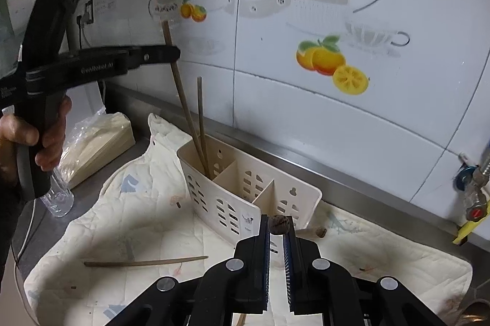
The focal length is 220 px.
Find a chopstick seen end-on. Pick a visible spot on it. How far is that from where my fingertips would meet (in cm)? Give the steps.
Where the fingertips would meet: at (275, 227), depth ≈ 12.9 cm
Chopstick seen end-on: at (279, 223), depth ≈ 11.6 cm
Forward = object depth - fingertip depth = 11.6 - 12.9 = -1.3 cm
Right of the fingertips ≈ 0.2 cm
Down from the fingertips ≈ -0.6 cm
Total distance = √(forward² + right² + down²) = √((-1.3)² + 0.2² + (-0.6)²) = 1.4 cm
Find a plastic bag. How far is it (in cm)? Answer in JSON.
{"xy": [101, 138], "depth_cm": 42.3}
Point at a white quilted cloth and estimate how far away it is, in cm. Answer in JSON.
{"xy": [148, 221], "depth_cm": 34.8}
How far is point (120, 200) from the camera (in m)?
0.365
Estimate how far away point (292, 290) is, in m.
0.070
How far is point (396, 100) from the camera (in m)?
0.233
